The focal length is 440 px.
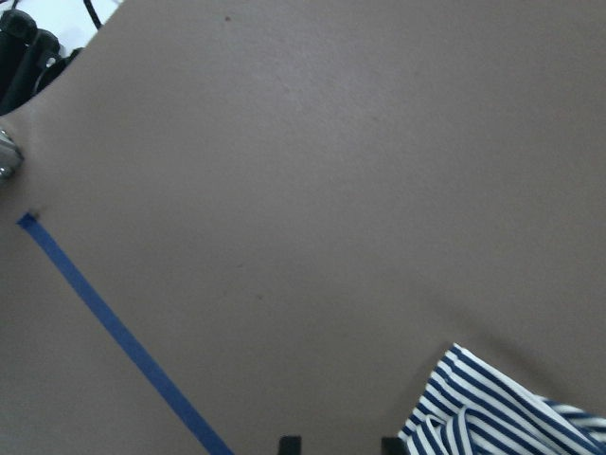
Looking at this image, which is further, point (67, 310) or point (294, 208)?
point (67, 310)

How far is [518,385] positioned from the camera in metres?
0.199

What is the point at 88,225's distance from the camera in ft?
0.915

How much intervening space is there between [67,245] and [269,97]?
15.9 cm

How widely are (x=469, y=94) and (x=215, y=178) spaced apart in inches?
5.97

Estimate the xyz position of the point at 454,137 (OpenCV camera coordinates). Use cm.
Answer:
(8.1, -4.7, 23.4)

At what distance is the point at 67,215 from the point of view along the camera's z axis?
0.284m

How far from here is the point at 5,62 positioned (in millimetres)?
374

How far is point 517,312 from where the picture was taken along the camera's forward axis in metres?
0.211

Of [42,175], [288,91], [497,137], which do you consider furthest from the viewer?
[42,175]

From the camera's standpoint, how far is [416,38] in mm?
250

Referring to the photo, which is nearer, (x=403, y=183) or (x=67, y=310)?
(x=403, y=183)

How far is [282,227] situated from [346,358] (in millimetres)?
79

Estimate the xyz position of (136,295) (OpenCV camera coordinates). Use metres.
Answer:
(-0.100, 0.041, 0.262)

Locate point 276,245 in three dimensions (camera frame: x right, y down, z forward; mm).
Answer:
(-16, 11, 247)

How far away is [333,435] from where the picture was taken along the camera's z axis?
219mm

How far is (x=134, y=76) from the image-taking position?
292 millimetres

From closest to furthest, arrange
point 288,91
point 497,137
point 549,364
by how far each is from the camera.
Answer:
point 549,364 < point 497,137 < point 288,91

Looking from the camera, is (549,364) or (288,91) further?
(288,91)

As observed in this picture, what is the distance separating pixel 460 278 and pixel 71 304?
23.0cm

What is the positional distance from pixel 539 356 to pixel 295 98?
18.8 centimetres

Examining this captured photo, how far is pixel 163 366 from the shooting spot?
0.817ft

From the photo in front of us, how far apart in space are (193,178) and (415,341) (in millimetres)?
158
